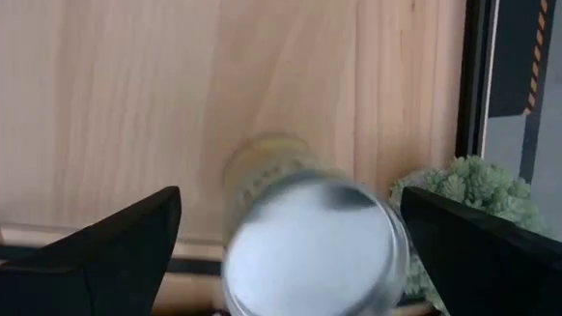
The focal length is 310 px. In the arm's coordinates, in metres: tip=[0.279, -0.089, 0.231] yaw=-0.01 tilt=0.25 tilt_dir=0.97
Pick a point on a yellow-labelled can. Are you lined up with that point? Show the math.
Yellow-labelled can: pixel (307, 229)
Spot straight below the gripper: (296, 197)
Gap right in the image ≈ 0.004 m
Gap up in the image ≈ -0.011 m
Image right, in the arm's axes = (cos(yaw), sin(yaw)) = (cos(-0.01), sin(-0.01)) = (1.000, -0.010)
Image up, in the arm's axes = (-sin(yaw), cos(yaw)) = (0.010, 1.000)
Move = gap right × image right + gap up × image up = 0.004 × (1.000, -0.010) + (-0.011) × (0.010, 1.000) = (0.004, -0.011) m
Target = tip + move = (0.279, -0.089) + (0.004, -0.011) = (0.283, -0.100) m
Length of the move = √(0.004² + (-0.011)²) = 0.012 m
Lined up (within 0.02 m)? 0.012 < 0.02, so yes
